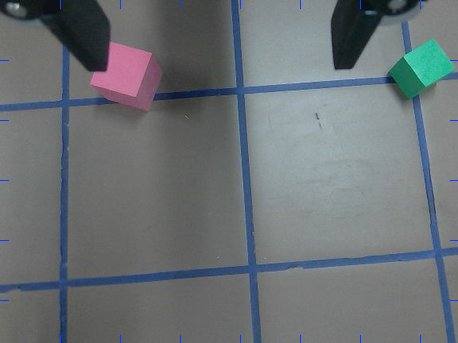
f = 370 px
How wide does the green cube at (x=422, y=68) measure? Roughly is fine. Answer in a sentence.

The true width of the green cube at (x=422, y=68) is 0.05 m.

